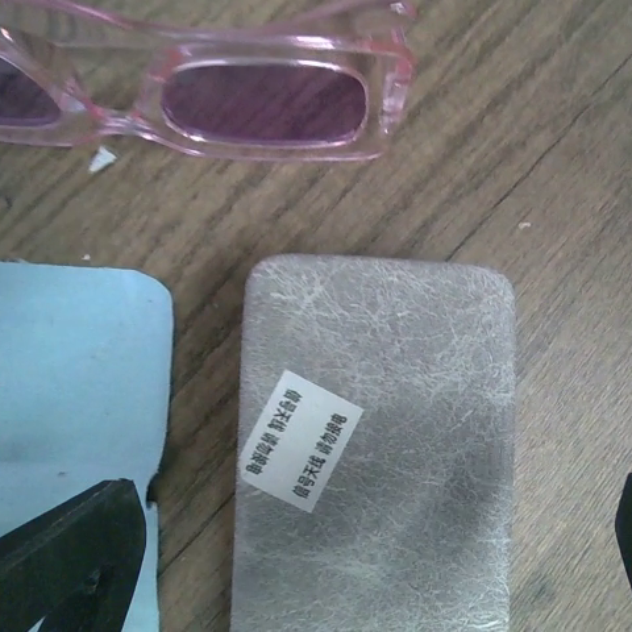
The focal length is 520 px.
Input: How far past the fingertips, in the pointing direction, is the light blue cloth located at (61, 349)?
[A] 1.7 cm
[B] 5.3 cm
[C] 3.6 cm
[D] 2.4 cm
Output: B
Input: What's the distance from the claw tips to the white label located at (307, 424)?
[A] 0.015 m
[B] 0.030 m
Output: B
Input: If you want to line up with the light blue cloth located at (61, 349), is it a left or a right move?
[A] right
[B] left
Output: B
